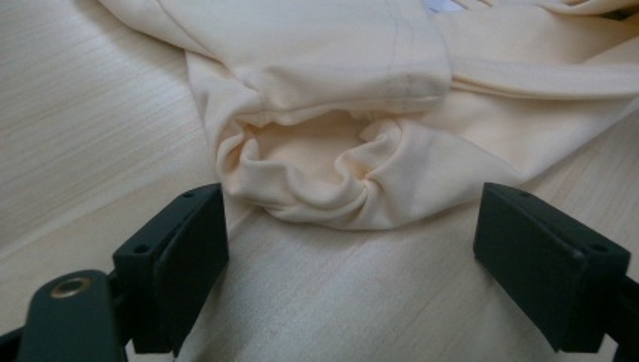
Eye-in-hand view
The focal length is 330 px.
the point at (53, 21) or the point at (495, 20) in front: The point at (495, 20)
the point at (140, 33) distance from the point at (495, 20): 180 millimetres
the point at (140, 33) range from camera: 175 millimetres
